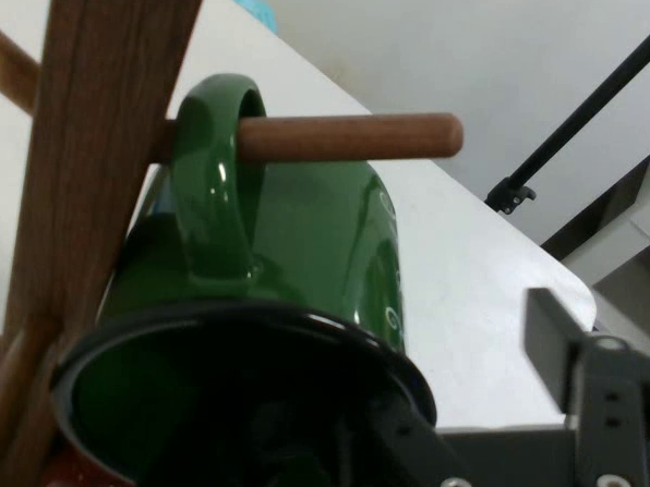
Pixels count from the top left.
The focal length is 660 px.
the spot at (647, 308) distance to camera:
118.8 cm
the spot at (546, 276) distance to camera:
60.1 cm
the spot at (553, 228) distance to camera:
108.0 cm
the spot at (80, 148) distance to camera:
13.3 cm
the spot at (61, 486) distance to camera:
24.0 cm
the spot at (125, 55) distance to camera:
11.6 cm
